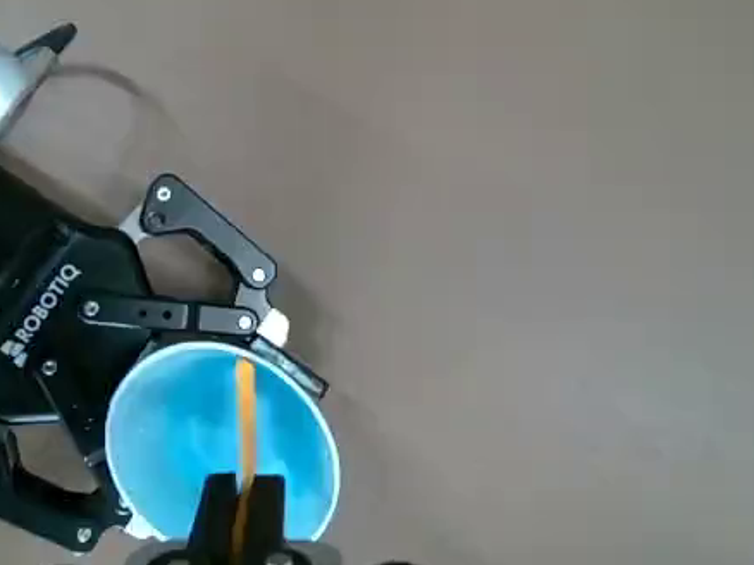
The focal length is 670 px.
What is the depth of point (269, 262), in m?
0.254
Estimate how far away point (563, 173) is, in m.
0.310
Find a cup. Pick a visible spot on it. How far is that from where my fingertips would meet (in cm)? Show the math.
Where the fingertips would meet: pixel (249, 503), depth: about 15.6 cm
Cup: pixel (171, 429), depth: about 26.1 cm
Forward = object depth - fingertip depth = 26.1 - 15.6 = 10.5 cm
Right of the fingertips: about -3.6 cm
Down from the fingertips: about 0.8 cm
Straight-line distance = sqrt(forward^2 + right^2 + down^2) = sqrt(10.5^2 + (-3.6)^2 + 0.8^2) = 11.1 cm
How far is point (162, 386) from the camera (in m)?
0.249
